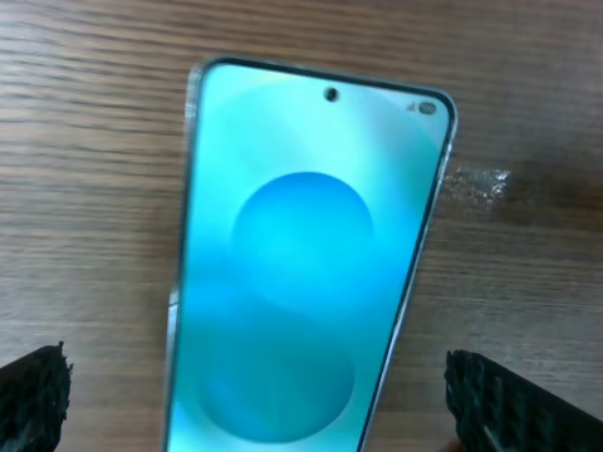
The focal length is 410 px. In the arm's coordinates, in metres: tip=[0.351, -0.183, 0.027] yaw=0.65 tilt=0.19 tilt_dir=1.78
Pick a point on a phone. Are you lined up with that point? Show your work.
Phone: at (303, 251)
Going straight down, the gripper lands at: (255, 315)
Gap right in the picture ≈ 0.014 m
Gap up in the picture ≈ 0.020 m
Picture right, in the arm's axes = (cos(yaw), sin(yaw)) = (cos(0.65), sin(0.65)) = (0.796, 0.605)
Picture up, in the arm's axes = (-sin(yaw), cos(yaw)) = (-0.605, 0.796)
Move = gap right × picture right + gap up × picture up = 0.014 × (0.796, 0.605) + 0.020 × (-0.605, 0.796) = (-0.001, 0.024) m
Target = tip + move = (0.351, -0.183) + (-0.001, 0.024) = (0.350, -0.159) m
Distance to move = √((-0.001)² + 0.024²) = 0.024 m
Lined up (within 0.02 m)? 0.024 ≥ 0.02, so no
